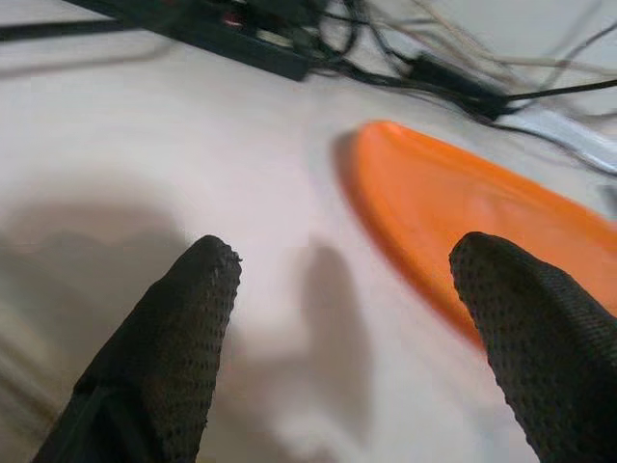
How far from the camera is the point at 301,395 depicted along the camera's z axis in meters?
0.120

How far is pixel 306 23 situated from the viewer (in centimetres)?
35.3

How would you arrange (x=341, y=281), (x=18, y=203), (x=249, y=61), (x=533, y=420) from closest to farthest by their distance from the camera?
1. (x=533, y=420)
2. (x=18, y=203)
3. (x=341, y=281)
4. (x=249, y=61)

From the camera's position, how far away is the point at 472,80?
0.476m

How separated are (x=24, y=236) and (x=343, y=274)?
0.116 m

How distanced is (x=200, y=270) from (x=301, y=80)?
0.967 ft

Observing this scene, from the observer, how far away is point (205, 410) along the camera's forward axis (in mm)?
75

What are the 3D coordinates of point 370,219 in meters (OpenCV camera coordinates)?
(0.032, -0.008, 0.208)

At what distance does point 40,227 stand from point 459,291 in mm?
131

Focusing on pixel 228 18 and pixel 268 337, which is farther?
pixel 228 18

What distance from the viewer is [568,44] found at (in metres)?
0.465

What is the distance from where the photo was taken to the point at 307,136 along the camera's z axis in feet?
0.847

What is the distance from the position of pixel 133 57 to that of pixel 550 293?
264mm

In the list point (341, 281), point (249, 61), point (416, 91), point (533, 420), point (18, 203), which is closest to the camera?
point (533, 420)

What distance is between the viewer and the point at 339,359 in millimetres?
135

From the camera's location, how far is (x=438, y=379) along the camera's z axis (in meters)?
0.144

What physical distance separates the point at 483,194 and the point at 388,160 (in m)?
0.088

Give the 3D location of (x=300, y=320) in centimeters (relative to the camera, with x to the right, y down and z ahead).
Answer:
(-0.4, 3.1, 14.1)

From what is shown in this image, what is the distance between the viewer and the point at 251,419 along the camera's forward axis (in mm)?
110

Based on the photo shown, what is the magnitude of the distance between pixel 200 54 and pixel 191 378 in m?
0.292

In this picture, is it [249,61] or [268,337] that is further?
[249,61]

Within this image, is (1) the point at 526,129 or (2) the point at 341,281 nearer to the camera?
(2) the point at 341,281

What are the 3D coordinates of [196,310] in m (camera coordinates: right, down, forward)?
(-0.021, 0.014, 0.071)
